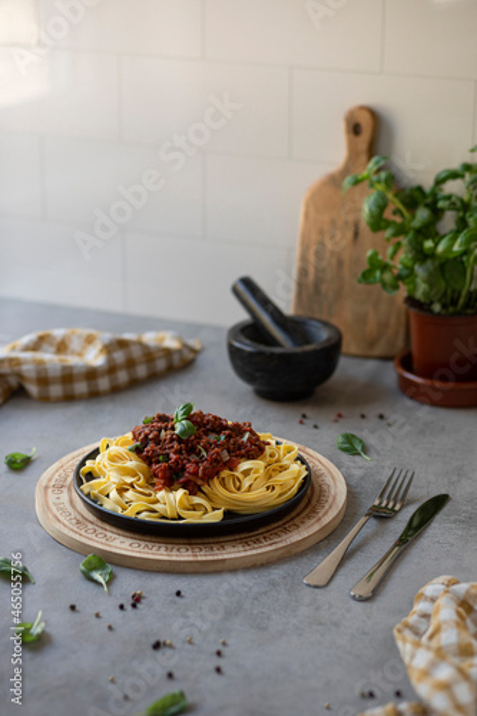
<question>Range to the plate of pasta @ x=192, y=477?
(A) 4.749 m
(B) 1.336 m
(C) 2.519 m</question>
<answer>(B)</answer>
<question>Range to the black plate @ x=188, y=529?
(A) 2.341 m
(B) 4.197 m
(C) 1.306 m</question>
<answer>(C)</answer>
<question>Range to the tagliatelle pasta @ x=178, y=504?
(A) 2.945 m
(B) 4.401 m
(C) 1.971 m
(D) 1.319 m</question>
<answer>(D)</answer>
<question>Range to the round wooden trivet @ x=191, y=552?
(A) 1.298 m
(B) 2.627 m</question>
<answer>(A)</answer>
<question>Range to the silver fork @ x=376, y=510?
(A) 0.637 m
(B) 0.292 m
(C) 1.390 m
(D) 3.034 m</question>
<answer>(C)</answer>
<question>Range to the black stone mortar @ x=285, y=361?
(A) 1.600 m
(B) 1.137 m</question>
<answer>(A)</answer>
